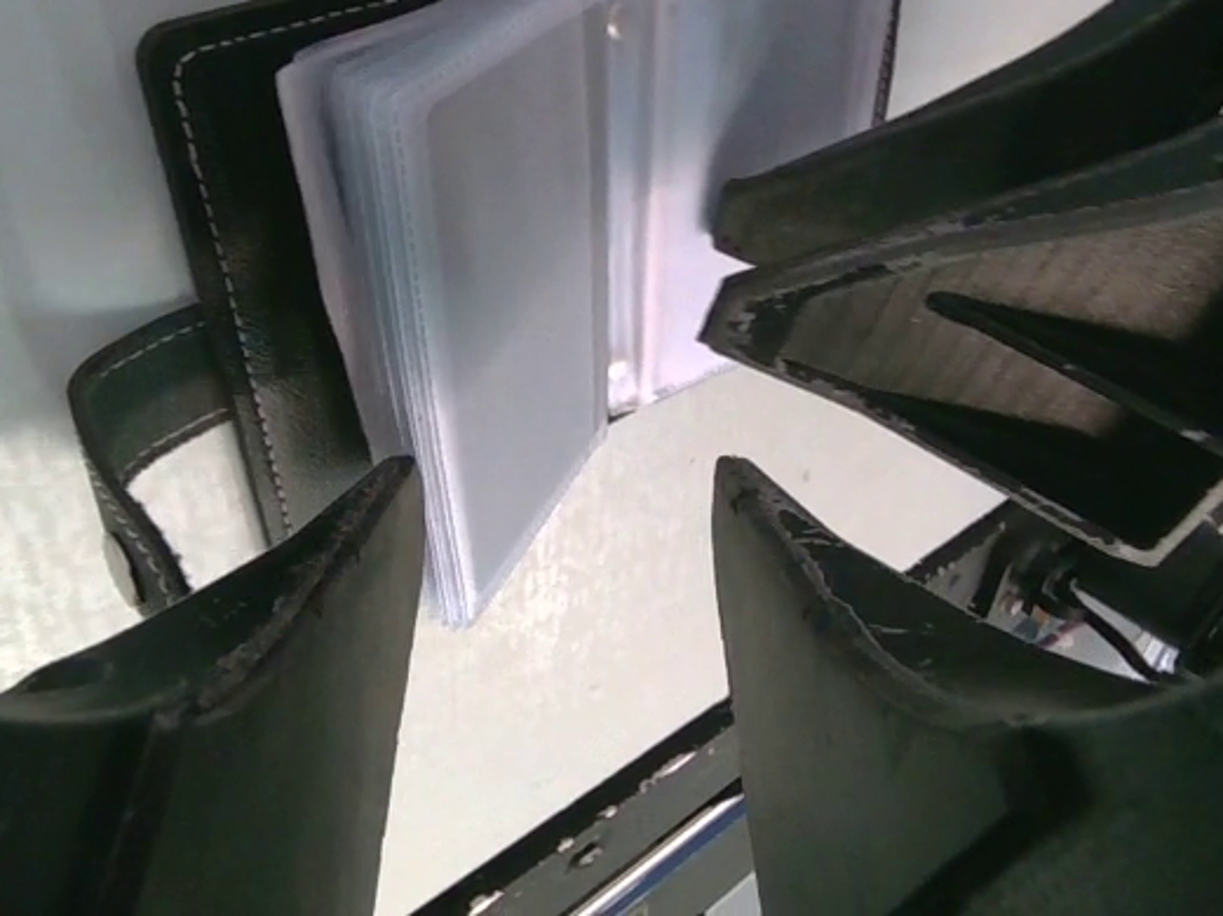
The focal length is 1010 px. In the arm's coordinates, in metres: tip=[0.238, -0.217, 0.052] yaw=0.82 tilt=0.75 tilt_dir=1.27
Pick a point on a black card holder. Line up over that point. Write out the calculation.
Black card holder: pixel (235, 362)
Going straight down, the gripper lands at: (495, 422)
Error right in the image ≈ -0.031 m
Error up in the image ≈ 0.013 m
Image right, in the arm's axes = (cos(yaw), sin(yaw)) = (cos(0.82), sin(0.82)) = (0.682, 0.731)
Image up, in the arm's axes = (-sin(yaw), cos(yaw)) = (-0.731, 0.682)
Move = error right × image right + error up × image up = -0.031 × (0.682, 0.731) + 0.013 × (-0.731, 0.682) = (-0.031, -0.014) m
Target = tip + move = (0.238, -0.217) + (-0.031, -0.014) = (0.207, -0.231) m
Length of the move = √((-0.031)² + (-0.014)²) = 0.034 m
Lined up to begin with (within 0.02 m)? 0.034 ≥ 0.02, so no
